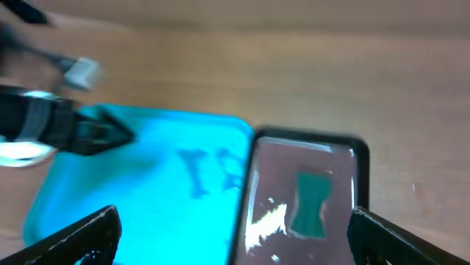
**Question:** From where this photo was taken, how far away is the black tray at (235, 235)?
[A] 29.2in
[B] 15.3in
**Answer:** B

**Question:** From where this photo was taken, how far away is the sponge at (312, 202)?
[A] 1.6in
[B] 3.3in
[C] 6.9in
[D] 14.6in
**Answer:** D

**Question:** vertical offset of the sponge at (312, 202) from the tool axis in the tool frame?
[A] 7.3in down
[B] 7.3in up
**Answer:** A

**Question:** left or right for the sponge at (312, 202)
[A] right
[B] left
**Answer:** A

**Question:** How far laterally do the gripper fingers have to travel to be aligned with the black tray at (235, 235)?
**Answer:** 0.1in right

